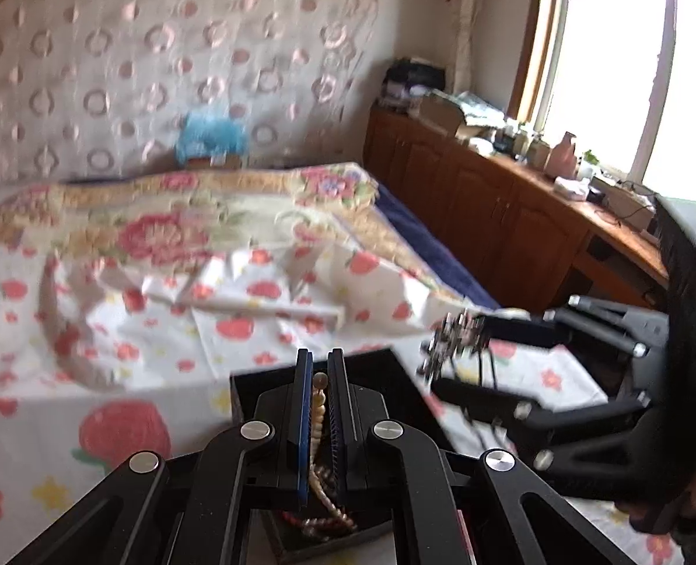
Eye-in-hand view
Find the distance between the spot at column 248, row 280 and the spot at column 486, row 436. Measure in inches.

25.8 inches

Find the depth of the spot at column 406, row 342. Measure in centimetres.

36.9 centimetres

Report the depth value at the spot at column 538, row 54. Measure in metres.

1.448 metres

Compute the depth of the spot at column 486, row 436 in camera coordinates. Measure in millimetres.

290 millimetres

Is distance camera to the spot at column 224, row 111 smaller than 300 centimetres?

Yep

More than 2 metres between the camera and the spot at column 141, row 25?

Nope

